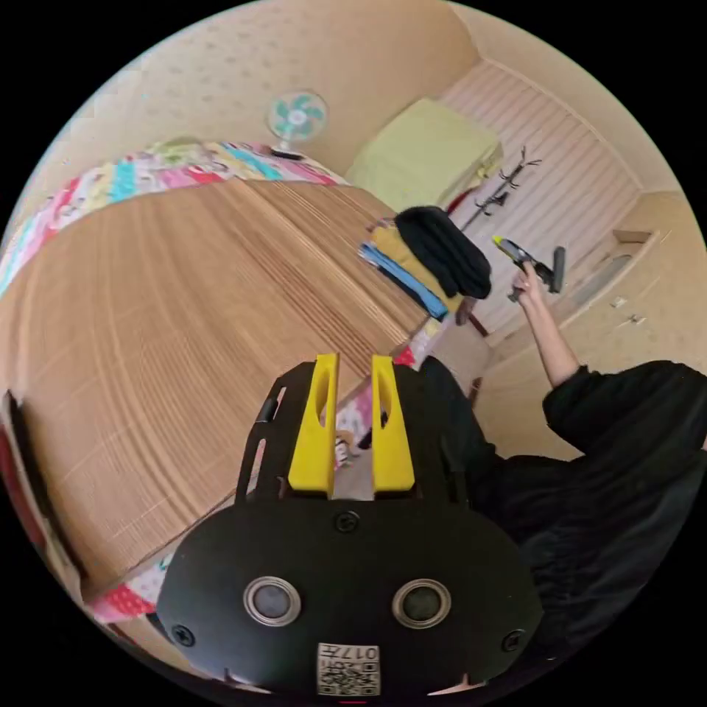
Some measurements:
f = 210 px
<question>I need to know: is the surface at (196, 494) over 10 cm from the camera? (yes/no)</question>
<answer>yes</answer>
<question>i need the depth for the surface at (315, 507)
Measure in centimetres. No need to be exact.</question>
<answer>5 cm</answer>
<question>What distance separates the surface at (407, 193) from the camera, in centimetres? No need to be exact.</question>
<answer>147 cm</answer>
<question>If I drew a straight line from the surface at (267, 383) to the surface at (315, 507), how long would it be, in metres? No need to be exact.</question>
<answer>0.24 m</answer>
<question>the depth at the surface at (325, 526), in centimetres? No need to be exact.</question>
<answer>4 cm</answer>
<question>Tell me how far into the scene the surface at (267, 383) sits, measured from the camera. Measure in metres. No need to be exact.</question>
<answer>0.26 m</answer>
